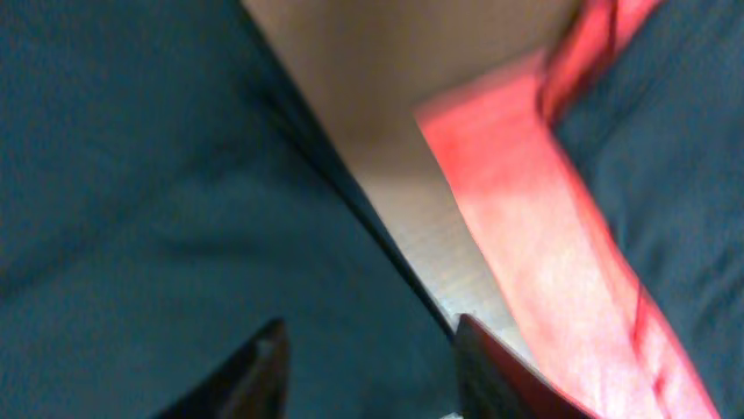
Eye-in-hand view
(1) Need to know: does aligning with the navy cloth at (192,228) require a leftward move of the jaws? Yes or no?
Solution: yes
(2) Project the fingertip-to-navy cloth at (192,228) vector onto the approach axis: how long is it?
Solution: 7.7cm
